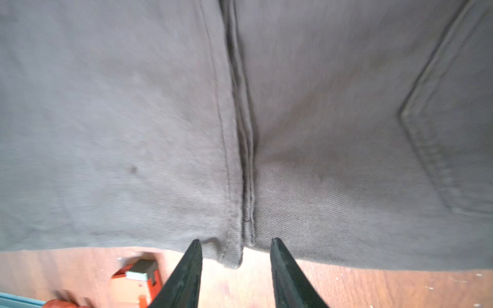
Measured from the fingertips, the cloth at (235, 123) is 0.083 metres away.
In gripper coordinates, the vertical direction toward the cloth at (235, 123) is up.
